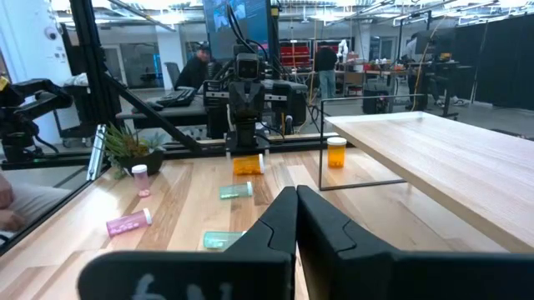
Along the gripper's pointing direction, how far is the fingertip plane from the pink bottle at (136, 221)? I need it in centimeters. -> Approximately 26.8 centimeters.
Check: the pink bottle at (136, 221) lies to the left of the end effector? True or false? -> True.
